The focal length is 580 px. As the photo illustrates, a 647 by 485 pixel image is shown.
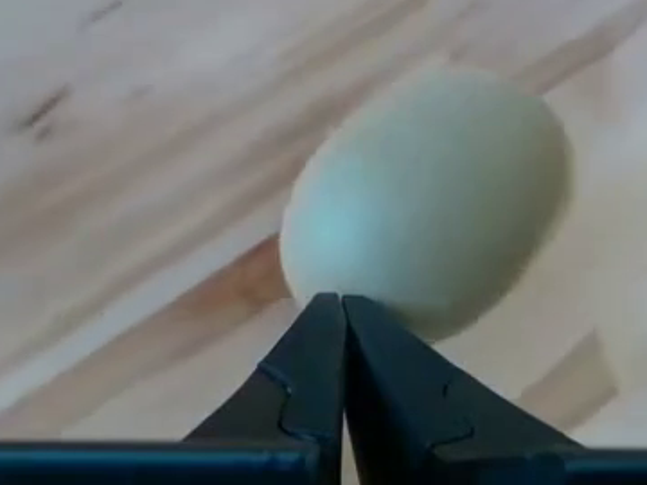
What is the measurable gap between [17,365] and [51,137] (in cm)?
5.0

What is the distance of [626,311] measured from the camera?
0.728 ft

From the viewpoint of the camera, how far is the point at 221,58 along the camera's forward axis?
133 mm

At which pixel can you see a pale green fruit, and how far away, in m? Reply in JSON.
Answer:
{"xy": [432, 203], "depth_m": 0.108}

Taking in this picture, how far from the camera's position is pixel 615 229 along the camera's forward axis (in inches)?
8.35

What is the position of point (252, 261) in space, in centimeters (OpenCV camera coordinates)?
(-1.8, 0.5, 14.5)

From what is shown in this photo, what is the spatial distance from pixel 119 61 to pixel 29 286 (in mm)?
52

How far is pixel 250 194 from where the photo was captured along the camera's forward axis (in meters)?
0.14

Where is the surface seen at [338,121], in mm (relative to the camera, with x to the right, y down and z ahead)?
(4, -32, 151)

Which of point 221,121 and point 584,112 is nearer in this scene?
point 221,121

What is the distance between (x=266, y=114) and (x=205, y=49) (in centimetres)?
2.1

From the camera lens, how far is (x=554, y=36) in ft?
0.60

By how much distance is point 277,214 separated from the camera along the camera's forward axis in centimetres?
14.7

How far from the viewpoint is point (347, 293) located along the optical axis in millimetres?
110

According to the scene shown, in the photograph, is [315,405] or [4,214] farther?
[4,214]

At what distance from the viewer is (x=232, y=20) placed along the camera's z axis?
0.13m

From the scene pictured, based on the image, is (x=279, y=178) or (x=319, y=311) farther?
(x=279, y=178)

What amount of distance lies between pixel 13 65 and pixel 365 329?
88mm
